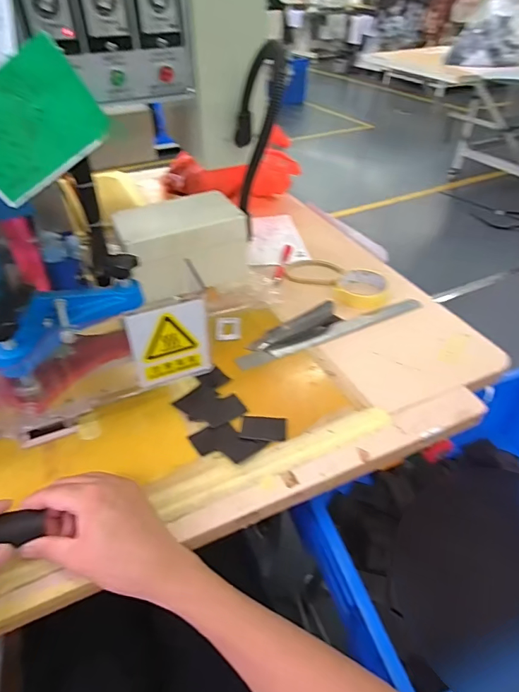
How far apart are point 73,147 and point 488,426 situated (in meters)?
0.846

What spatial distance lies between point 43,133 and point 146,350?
226 millimetres

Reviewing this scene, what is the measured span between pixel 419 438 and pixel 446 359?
147mm

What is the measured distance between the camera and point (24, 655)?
59.3 centimetres

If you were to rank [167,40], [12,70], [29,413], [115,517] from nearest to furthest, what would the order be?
[12,70], [115,517], [29,413], [167,40]

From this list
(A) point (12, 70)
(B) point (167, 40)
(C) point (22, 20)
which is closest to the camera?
(A) point (12, 70)

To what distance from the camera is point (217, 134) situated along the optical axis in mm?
625

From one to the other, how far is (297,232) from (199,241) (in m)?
0.409

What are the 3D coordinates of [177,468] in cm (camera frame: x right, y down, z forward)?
(-9.0, 13.4, 47.3)

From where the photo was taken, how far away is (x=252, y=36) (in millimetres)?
579

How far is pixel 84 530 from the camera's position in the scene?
37.6 cm

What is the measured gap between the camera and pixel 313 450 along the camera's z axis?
0.502m

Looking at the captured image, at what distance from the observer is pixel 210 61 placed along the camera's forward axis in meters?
0.571

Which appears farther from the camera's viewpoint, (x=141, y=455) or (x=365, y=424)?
(x=365, y=424)

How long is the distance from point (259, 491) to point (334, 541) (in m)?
0.140

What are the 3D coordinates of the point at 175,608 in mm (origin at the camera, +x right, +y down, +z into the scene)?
(-72, 226, 371)

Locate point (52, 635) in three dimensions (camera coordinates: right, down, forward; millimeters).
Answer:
(-286, 400, 593)

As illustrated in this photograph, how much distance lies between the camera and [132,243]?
515 millimetres

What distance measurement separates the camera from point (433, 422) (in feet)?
1.758

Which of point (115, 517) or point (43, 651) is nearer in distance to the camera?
point (115, 517)

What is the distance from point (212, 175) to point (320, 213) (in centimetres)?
26.6

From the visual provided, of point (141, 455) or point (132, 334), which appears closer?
point (132, 334)

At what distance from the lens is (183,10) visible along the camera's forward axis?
524mm
